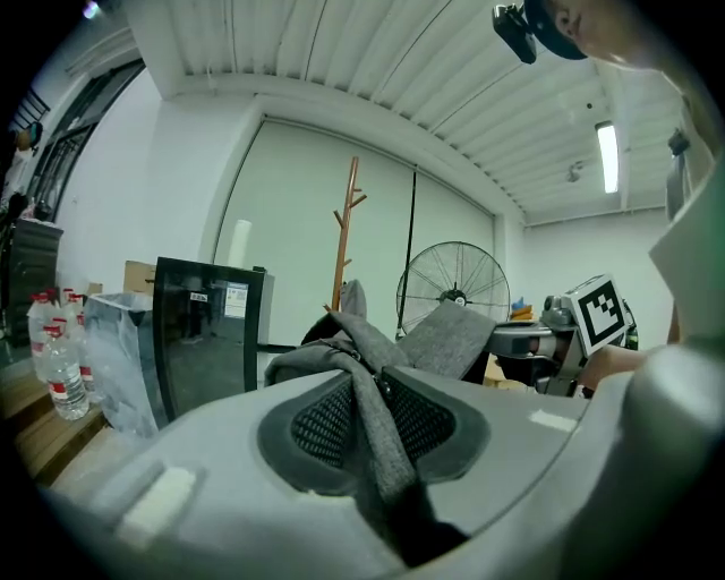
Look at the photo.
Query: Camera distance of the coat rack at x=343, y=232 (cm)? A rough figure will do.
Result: 74
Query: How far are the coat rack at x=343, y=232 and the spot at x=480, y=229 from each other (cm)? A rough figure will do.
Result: 254
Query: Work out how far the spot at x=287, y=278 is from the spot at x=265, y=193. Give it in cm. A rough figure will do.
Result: 76
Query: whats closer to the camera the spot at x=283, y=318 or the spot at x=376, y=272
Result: spot at x=283, y=318
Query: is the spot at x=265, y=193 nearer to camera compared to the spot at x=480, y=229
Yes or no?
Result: yes
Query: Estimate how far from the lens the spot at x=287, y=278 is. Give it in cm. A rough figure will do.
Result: 132
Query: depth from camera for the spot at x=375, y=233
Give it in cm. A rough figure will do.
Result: 161
